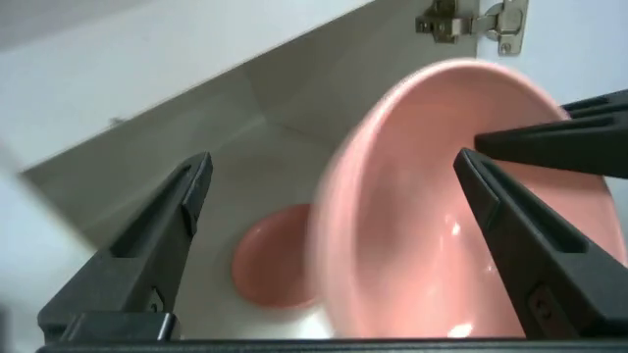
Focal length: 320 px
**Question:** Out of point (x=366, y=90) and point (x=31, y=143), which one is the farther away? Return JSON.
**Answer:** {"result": "point (x=366, y=90)"}

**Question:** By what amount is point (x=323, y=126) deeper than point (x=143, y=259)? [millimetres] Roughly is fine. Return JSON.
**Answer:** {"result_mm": 547}

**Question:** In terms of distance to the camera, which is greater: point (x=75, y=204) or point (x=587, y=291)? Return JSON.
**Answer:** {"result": "point (x=75, y=204)"}

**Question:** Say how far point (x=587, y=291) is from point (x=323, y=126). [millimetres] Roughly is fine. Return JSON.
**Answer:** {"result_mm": 571}

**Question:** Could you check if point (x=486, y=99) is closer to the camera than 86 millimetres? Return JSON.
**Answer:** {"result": false}

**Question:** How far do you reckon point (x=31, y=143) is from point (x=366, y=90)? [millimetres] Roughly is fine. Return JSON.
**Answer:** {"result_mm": 444}

